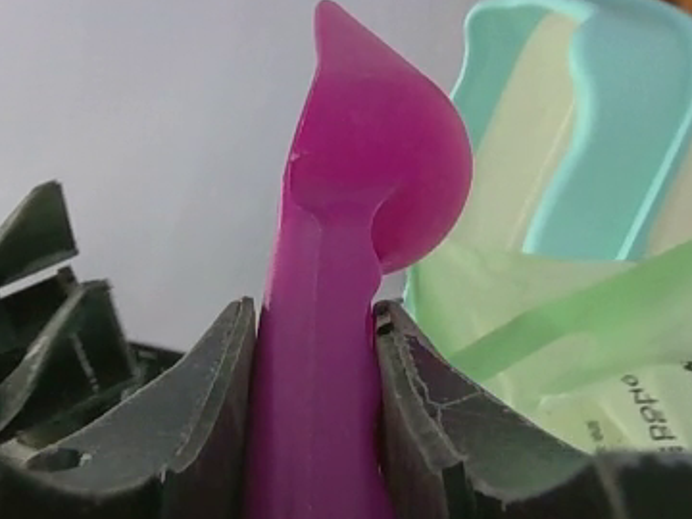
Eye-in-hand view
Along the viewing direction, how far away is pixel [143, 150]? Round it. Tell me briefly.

Roughly 101 cm.

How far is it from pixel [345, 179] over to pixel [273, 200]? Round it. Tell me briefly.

Somewhere around 92 cm.

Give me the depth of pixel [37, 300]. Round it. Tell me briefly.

Approximately 44 cm.

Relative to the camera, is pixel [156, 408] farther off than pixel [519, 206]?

no

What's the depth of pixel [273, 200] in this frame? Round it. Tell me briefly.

Maybe 108 cm.

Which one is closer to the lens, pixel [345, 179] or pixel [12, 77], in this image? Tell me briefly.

Pixel [345, 179] is in front.

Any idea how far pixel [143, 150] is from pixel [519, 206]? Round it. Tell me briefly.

roughly 50 cm

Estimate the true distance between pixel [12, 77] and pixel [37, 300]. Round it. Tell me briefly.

61 cm or so.

